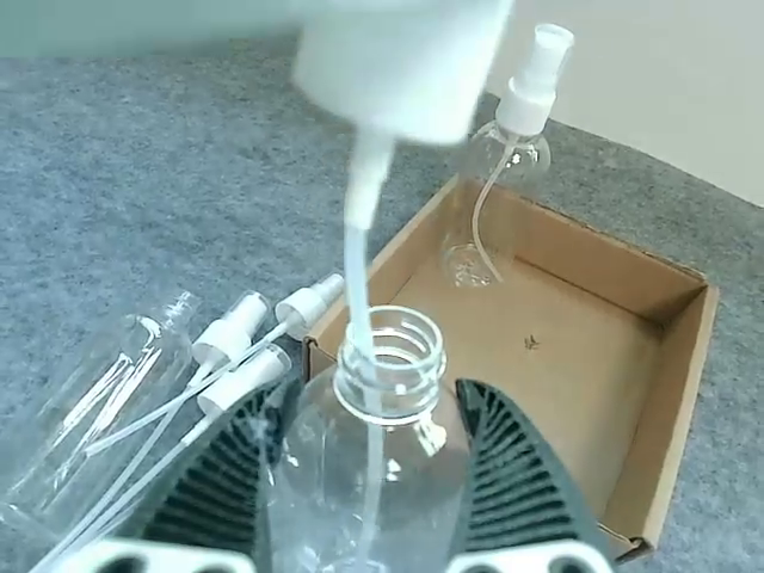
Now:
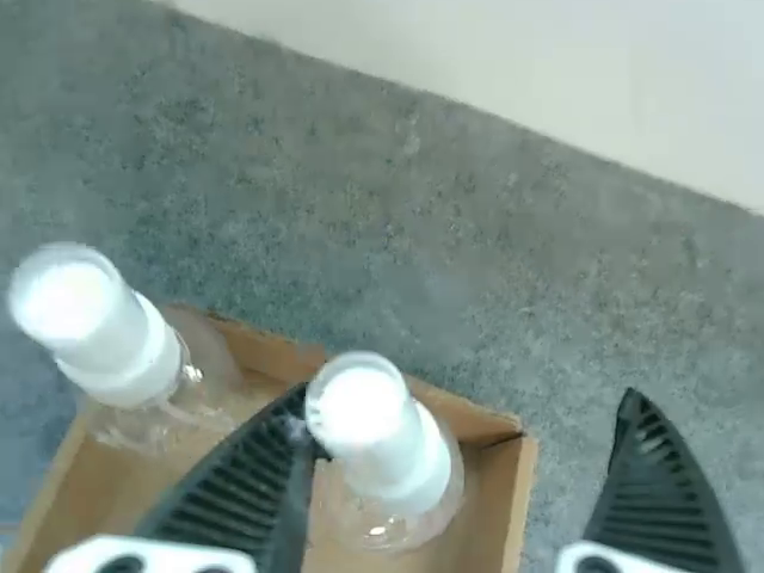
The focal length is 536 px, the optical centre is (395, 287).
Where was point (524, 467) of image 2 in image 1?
[707, 304]
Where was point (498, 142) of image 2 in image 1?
[670, 176]
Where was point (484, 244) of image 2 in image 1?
[660, 225]
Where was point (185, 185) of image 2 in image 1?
[458, 155]
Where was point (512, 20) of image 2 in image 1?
[695, 92]
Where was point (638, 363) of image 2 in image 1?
out of view
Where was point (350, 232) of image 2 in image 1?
[564, 199]
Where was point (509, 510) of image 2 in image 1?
[696, 324]
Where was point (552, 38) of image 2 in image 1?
[721, 106]
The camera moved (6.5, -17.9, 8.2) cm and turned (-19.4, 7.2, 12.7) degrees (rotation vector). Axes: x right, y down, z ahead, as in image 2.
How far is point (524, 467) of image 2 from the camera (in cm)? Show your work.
Match in image 1: (707, 304)
Lens distortion: small
Without the rotation = (707, 304) rotated by (19.4, -7.2, -12.7) degrees = (616, 59)
Shift in y = 59 − 467 = -408 px
Pixels from centre = 59 − 287 = -228 px
Depth = (focal length × move down − pixels from centre × move ahead) ÷ shift = (536 × (-17.9) − (-228) × 8.2) ÷ (-408) = (-9594.4 − (-1869.6)) ÷ (-408) = -7724.8 ÷ (-408) = 18.9 cm
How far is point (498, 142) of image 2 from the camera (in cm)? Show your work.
Match in image 1: (670, 176)
Lens distortion: small
Without the rotation = (670, 176) rotated by (19.4, -7.2, -12.7) degrees = (571, -83)
Shift in y = -83 − 142 = -225 px
Pixels from centre = -83 − 287 = -370 px
Depth = (focal length × move down − pixels from centre × move ahead) ÷ shift = (536 × (-17.9) − (-370) × 8.2) ÷ (-225) = (-9594.4 − (-3034)) ÷ (-225) = -6560.4 ÷ (-225) = 29.2 cm
